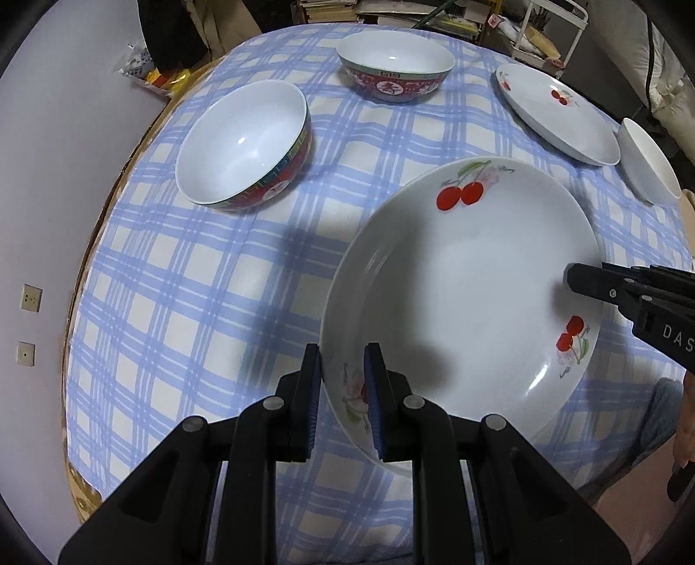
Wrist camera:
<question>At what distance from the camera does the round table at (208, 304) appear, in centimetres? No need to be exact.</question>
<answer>About 18 centimetres.</answer>
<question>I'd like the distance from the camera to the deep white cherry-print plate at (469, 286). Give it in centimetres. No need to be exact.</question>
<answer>14 centimetres or so.</answer>
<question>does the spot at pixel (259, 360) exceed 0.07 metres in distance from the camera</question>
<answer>yes</answer>
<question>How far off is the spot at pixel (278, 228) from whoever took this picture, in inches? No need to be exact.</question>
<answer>I'd estimate 7 inches.</answer>
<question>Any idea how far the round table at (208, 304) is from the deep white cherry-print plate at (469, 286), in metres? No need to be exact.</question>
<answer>Best guess: 0.18 metres.</answer>
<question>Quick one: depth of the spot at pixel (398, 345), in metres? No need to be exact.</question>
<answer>That's 0.14 metres.</answer>
